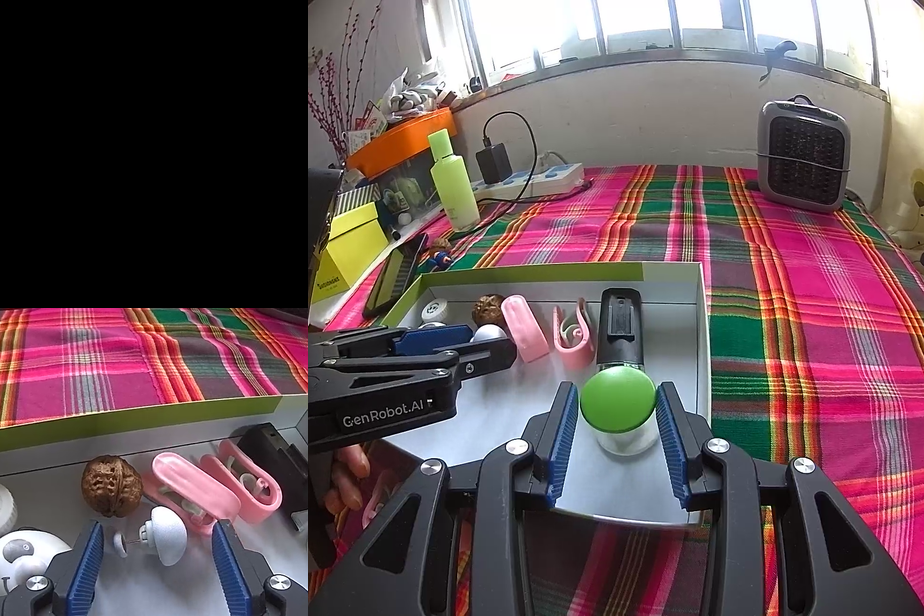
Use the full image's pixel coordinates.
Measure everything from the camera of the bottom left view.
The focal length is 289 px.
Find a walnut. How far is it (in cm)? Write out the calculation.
Pixel: (111, 485)
Edge pixels: (81, 486), (143, 486)
Apparent size = 143 - 81 = 62 px
Real size: about 2.8 cm
Distance = focal length * real size / apparent size = 289 * 2.8 / 62 = 13.1 cm
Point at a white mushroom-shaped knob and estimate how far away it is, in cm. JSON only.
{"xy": [168, 540], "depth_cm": 11.3}
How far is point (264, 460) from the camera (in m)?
0.155
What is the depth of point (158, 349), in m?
0.227
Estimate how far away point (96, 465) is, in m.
0.127
